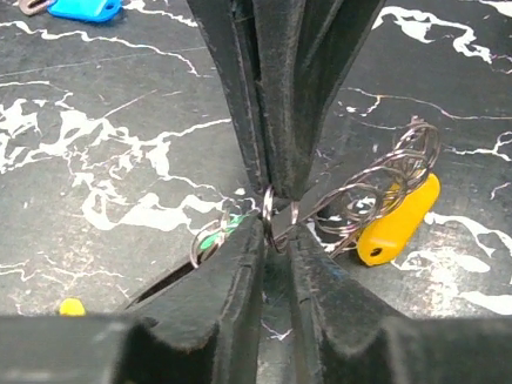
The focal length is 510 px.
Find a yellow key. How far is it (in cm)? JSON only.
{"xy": [383, 241], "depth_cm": 21.7}
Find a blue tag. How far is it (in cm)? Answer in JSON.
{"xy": [81, 4], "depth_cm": 29.8}
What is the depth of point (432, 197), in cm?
22.5
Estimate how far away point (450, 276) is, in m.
0.223
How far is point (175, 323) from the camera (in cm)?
7.3
